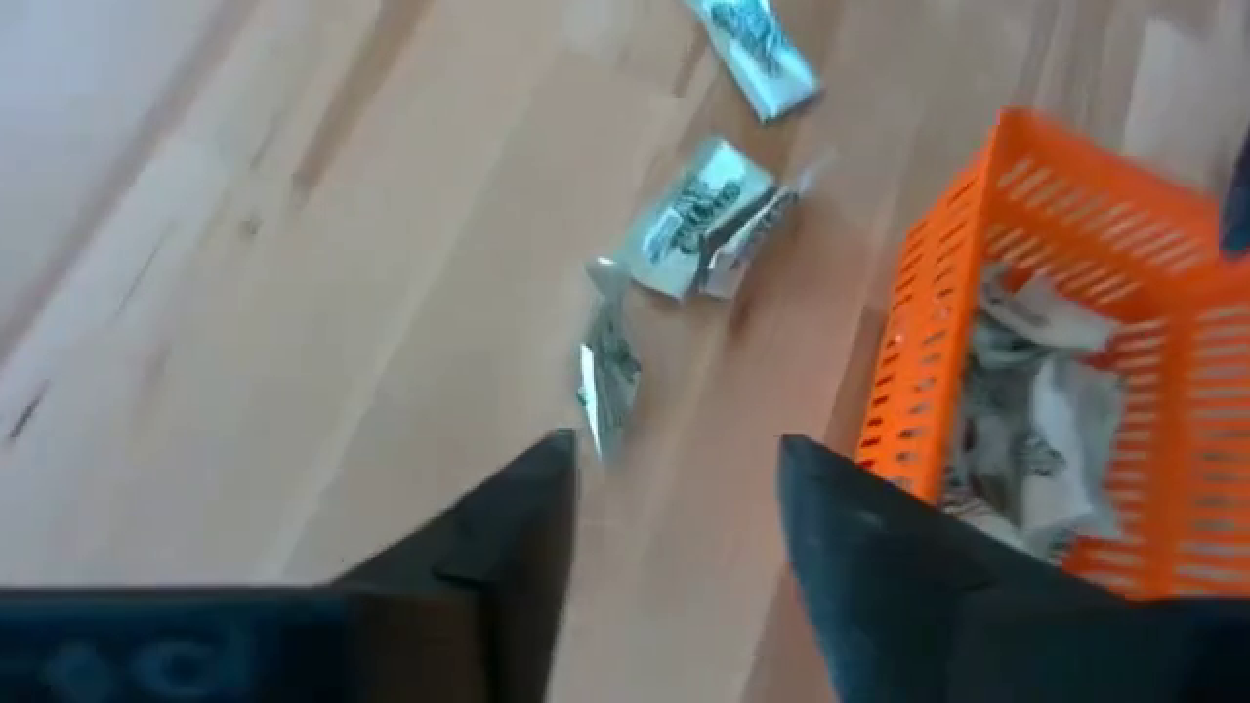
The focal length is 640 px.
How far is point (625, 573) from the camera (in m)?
0.188
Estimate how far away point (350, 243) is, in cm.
19.0
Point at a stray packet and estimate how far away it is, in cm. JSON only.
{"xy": [610, 362], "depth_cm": 19.2}
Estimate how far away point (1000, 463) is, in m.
0.207
